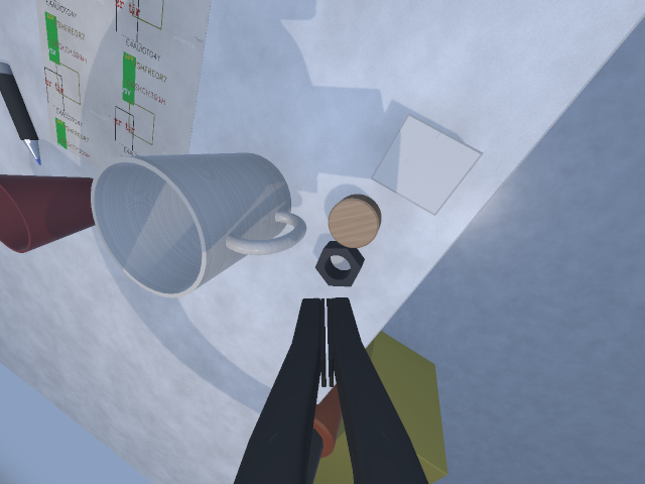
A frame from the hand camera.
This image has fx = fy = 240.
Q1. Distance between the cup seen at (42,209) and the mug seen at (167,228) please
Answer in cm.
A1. 16.6 centimetres

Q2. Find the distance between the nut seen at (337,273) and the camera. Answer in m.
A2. 0.239 metres

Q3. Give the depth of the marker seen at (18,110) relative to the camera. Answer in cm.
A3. 30.2 centimetres

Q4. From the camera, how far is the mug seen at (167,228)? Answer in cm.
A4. 20.9 centimetres

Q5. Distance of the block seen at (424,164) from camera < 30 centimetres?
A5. yes

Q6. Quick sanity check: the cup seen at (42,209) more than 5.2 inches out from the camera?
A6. yes

